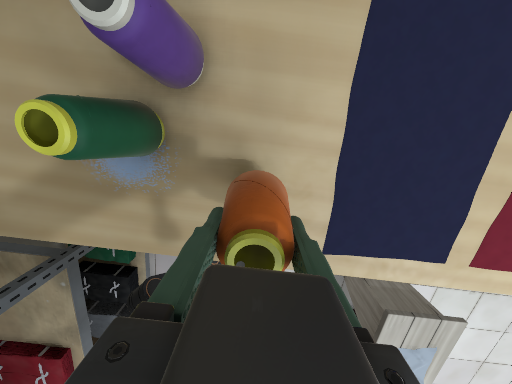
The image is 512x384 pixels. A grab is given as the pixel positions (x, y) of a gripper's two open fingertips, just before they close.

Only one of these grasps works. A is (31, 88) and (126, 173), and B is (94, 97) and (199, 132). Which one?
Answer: A

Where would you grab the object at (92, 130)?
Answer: [[79, 79], [100, 171]]

